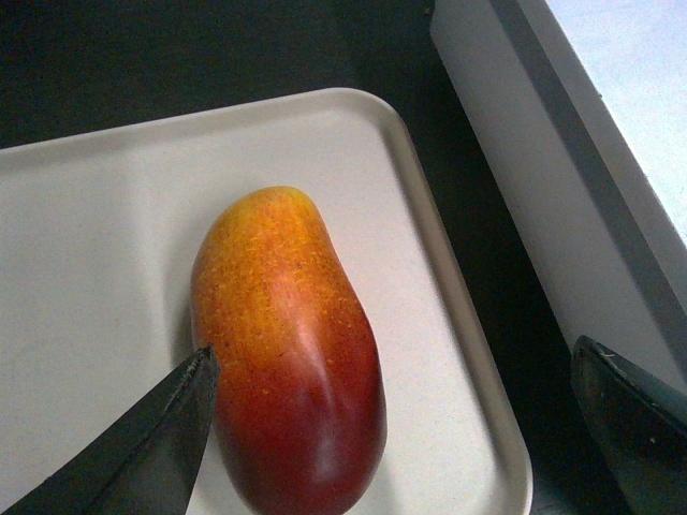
How much distance separates the camera from the beige tray at (x=87, y=269) (mm)?
Answer: 194 millimetres
Please tell me the depth of the white scale at (x=558, y=184) as seen from the camera. Use mm.
Answer: 154 millimetres
Range to the dark red mango at (x=284, y=344) (mm)?
Answer: 128 millimetres
